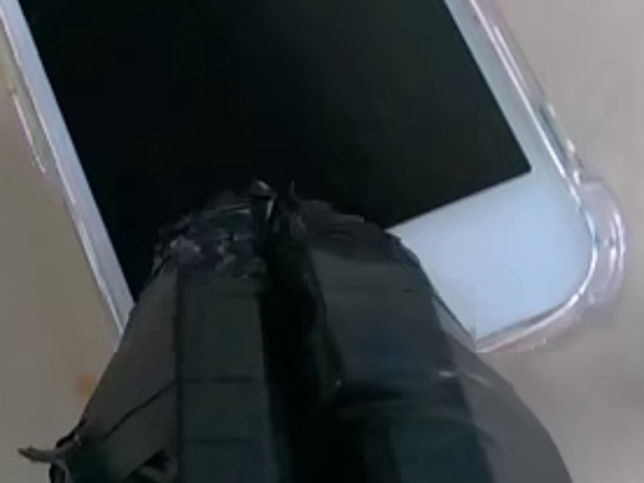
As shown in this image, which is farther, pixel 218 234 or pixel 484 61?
pixel 484 61

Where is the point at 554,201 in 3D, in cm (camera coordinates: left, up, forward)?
(-2.8, 0.5, 11.8)

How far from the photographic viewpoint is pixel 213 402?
0.062 meters

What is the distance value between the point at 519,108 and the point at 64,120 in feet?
0.187

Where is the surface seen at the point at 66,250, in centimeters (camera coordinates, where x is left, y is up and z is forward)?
(3.1, -0.1, 10.8)

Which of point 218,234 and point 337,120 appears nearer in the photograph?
point 218,234

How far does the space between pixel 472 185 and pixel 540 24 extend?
27 mm

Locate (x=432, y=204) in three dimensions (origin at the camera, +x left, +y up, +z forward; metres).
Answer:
(-0.013, 0.005, 0.114)

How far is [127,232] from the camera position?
0.354 feet

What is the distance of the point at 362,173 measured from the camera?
11.3 centimetres

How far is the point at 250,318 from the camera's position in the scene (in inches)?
2.77

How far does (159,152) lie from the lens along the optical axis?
11.1 cm

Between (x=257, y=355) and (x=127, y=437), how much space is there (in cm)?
1.1

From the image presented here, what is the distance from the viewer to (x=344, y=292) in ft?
0.243

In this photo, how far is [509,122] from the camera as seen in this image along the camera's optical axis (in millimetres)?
119

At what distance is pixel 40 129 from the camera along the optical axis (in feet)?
0.363

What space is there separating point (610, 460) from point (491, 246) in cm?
2.8

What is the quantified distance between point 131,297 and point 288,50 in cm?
3.6

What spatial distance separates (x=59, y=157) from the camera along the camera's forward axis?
0.360ft
